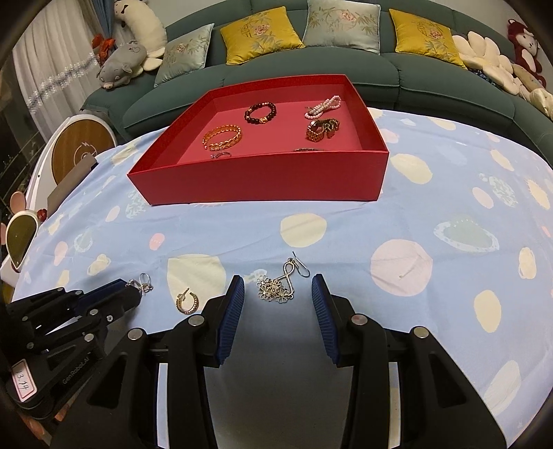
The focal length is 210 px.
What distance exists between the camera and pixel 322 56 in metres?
0.659

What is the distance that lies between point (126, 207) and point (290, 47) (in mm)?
1100

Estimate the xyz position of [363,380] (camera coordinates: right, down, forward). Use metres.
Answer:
(0.025, 0.046, 0.046)

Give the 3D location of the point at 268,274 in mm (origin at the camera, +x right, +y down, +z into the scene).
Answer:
(-6, 34, 142)

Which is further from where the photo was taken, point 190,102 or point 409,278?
point 190,102

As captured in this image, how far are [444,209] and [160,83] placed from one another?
154.1 cm

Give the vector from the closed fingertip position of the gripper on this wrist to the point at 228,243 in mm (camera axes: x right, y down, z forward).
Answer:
(-39, -21, 35)

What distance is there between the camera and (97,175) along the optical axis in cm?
32.4

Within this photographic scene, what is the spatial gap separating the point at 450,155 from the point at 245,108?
1.081 feet

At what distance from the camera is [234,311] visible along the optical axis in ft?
0.303

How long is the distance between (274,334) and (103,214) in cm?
29.3

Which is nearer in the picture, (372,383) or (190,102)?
(372,383)

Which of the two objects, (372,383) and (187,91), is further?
(187,91)

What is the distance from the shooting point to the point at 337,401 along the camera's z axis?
0.272ft

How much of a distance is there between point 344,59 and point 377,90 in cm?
18.3

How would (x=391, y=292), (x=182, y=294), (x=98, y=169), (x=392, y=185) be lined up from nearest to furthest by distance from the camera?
1. (x=391, y=292)
2. (x=182, y=294)
3. (x=392, y=185)
4. (x=98, y=169)

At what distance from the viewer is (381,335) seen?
0.210 ft

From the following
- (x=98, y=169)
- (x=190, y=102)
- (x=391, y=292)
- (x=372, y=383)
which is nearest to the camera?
(x=372, y=383)

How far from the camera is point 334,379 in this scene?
0.092 m

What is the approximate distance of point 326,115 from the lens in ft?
0.899

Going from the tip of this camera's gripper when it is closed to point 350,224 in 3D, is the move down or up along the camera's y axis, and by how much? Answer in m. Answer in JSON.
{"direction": "up", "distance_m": 0.036}

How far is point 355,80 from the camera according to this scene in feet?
2.002

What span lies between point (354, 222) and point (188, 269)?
13.3 cm

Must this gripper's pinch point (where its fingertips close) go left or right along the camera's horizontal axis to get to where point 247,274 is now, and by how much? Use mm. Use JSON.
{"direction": "left", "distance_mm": 21}

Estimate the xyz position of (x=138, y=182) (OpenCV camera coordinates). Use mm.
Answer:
(-142, -42, 184)

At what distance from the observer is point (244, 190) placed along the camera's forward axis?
17.7cm

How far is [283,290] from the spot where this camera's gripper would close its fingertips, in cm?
0.8
